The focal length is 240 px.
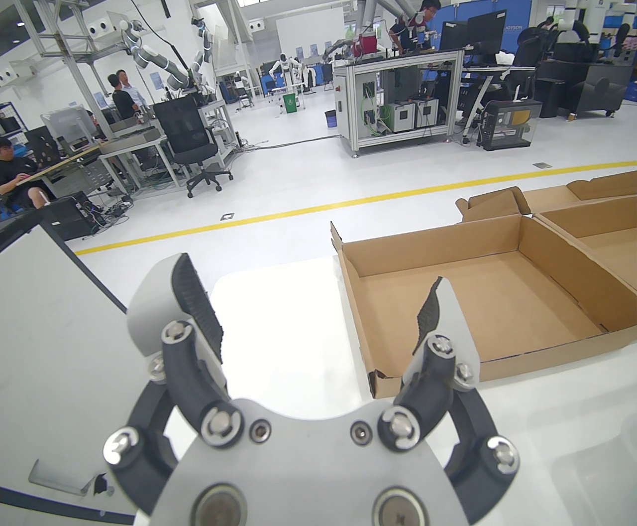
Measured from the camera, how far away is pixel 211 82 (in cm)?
378.1

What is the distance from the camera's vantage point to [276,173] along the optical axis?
9.869 feet

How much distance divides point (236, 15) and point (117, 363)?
7547mm

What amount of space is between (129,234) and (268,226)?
5.430ft

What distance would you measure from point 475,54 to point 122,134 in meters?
4.703

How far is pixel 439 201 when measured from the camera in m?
1.919

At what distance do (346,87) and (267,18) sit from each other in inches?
184.48

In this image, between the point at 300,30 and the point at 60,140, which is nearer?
the point at 60,140

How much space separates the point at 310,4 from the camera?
4576 millimetres

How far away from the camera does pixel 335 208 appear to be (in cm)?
210.1

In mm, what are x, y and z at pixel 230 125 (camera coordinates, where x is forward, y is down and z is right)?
(3913, -2351, -1342)

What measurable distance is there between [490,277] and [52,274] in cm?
74.6

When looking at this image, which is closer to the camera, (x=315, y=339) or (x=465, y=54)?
(x=315, y=339)

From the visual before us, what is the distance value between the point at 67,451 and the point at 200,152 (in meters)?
3.142

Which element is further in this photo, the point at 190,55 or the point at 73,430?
the point at 190,55

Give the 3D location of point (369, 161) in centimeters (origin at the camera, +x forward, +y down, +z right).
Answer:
(275.8, -122.4, 68.8)

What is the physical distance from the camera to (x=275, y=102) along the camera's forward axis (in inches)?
241.60

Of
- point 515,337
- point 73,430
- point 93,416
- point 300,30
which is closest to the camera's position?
point 515,337

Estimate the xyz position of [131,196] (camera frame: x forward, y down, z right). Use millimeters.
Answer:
(3449, -1047, -2681)

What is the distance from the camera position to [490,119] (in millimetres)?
2456

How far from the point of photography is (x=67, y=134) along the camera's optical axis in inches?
118.39

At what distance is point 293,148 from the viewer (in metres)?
3.646

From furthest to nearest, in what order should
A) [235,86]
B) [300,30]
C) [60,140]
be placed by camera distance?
[235,86] → [300,30] → [60,140]
